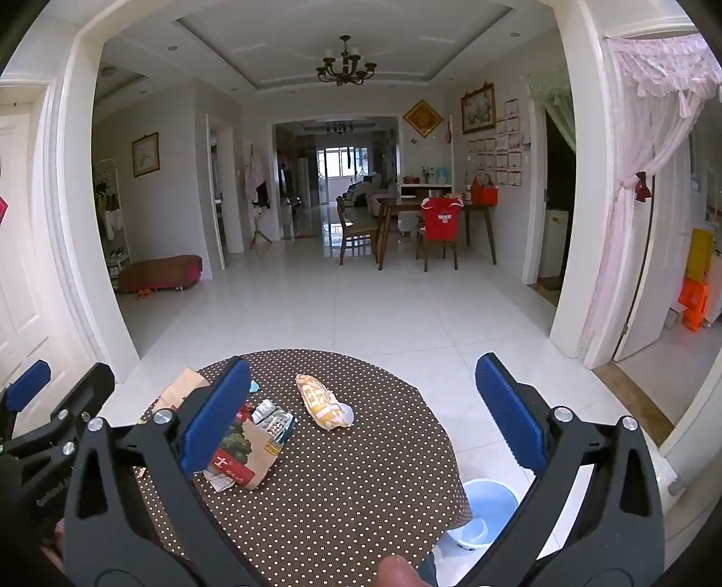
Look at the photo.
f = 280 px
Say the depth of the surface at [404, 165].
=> approximately 14.7 feet
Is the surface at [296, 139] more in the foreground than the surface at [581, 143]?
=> no
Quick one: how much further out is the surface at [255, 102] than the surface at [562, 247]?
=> approximately 4.0 feet
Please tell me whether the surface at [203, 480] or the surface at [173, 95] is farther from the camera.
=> the surface at [173, 95]
